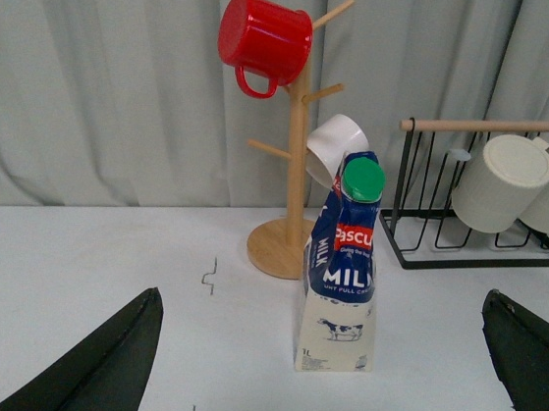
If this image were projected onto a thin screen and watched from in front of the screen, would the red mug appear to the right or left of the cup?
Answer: Left
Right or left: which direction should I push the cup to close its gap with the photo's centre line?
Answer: Left
